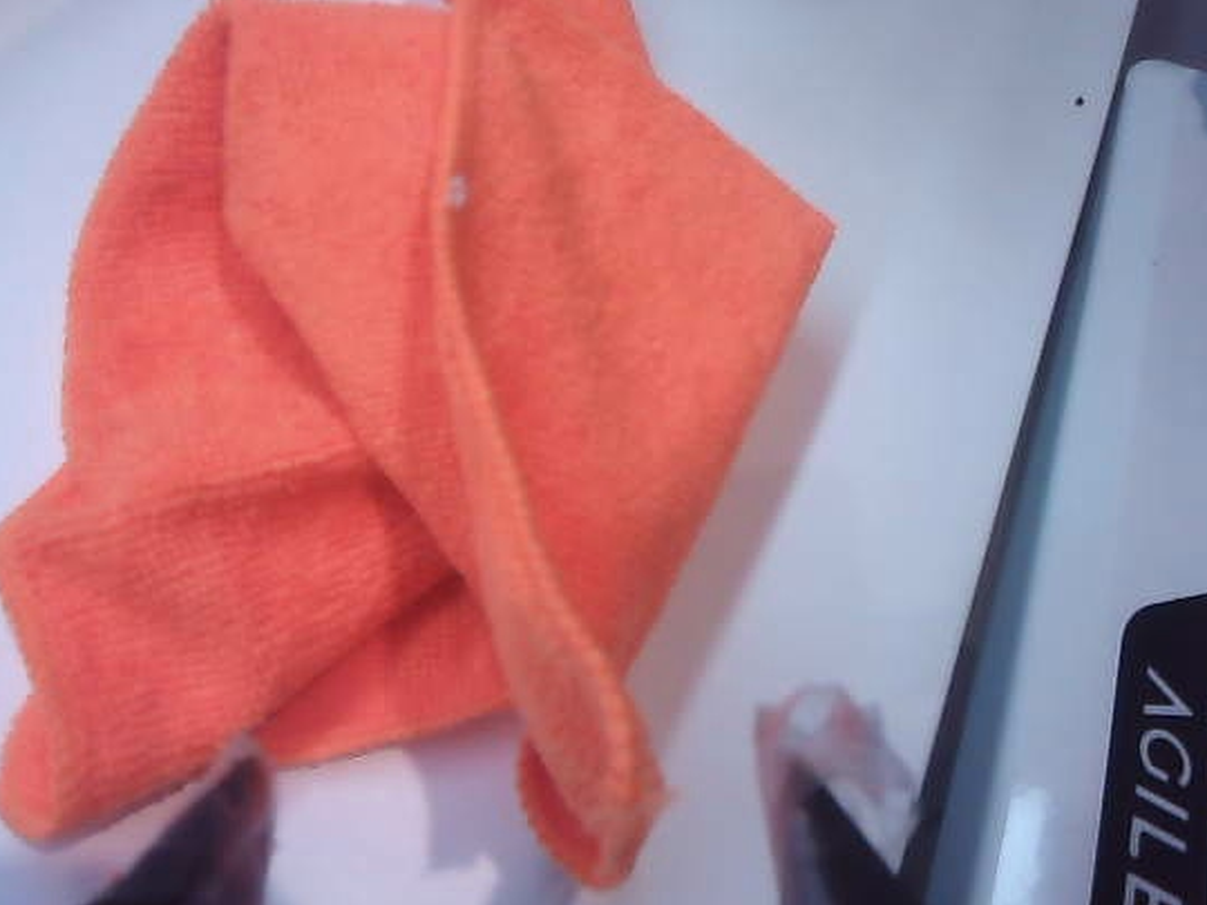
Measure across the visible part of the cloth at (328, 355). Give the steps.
Actual size ≈ 12.1 cm
Edges: (72, 279), (722, 472)
Size in the image = √((722 - 72)² + (472 - 279)²) = 678 px
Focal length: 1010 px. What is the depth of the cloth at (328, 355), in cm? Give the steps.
Distance from the camera = focal length · actual size / size in the image = 1010 · 12.1 / 678 = 18.0 cm
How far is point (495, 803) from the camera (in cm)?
18.0
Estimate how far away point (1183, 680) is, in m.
0.24
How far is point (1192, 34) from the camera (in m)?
0.43
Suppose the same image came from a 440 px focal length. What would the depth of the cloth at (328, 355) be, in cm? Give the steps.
Distance from the camera = focal length · actual size / size in the image = 440 · 12.1 / 678 = 7.9 cm
